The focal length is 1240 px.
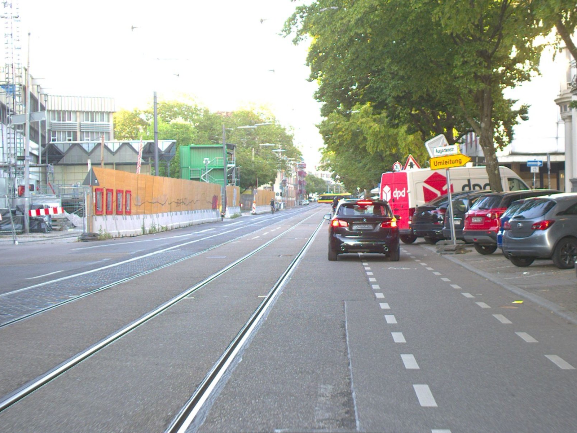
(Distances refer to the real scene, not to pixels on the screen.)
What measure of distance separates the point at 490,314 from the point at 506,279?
22.2 ft

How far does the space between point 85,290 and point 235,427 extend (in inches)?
534

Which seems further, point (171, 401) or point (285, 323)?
point (285, 323)

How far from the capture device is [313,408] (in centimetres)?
907

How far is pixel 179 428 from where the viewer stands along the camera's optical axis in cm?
840

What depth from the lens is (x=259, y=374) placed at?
11.0 meters

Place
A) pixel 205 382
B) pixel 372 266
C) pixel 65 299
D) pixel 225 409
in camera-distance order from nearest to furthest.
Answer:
1. pixel 225 409
2. pixel 205 382
3. pixel 65 299
4. pixel 372 266

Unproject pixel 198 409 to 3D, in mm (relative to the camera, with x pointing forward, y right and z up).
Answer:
(9034, -657, -1400)

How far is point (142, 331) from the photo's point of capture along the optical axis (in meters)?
14.8

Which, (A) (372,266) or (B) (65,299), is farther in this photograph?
(A) (372,266)

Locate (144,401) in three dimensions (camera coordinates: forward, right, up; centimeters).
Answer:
(943, -109, -140)

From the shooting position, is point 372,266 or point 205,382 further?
point 372,266

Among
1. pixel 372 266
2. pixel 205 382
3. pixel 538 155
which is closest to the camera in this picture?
pixel 205 382

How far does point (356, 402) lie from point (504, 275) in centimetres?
1524

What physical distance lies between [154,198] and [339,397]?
53.5 meters

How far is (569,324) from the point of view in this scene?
15122mm

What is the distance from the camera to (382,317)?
52.2 ft

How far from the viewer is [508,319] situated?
15.7 metres

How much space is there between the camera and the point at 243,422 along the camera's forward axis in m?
8.58

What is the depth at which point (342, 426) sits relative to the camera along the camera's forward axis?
841 centimetres

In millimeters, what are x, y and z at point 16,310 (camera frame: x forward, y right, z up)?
(17535, -3844, -1325)

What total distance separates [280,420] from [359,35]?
24.6 meters

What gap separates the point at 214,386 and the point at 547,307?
8.39m
